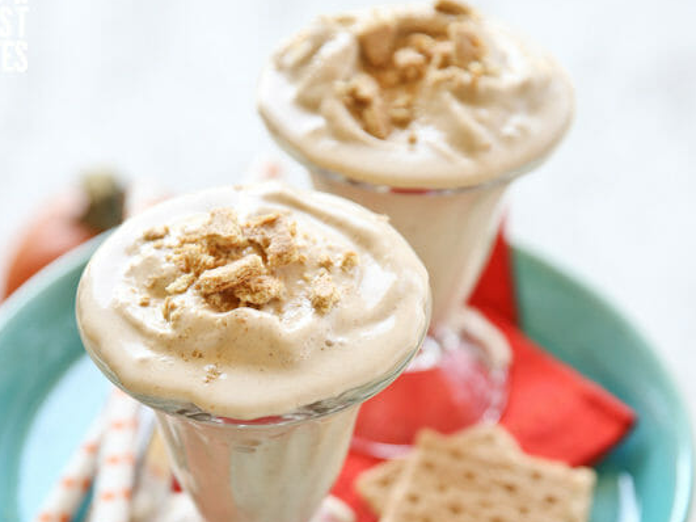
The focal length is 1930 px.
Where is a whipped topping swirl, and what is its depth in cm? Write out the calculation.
Location: (252, 302)
Edges: (76, 310), (427, 294)
Apparent size = √((427 - 76)² + (310 - 294)²) = 351 px
Physical size ≈ 9.6 cm
Depth = focal length · physical size / apparent size = 1930 · 9.6 / 351 = 52.8 cm
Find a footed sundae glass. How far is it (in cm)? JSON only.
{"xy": [254, 405], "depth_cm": 51.0}
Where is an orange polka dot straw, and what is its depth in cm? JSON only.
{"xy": [110, 500], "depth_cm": 63.8}
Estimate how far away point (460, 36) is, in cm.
61.2
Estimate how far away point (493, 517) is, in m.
0.639
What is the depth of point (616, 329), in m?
0.704
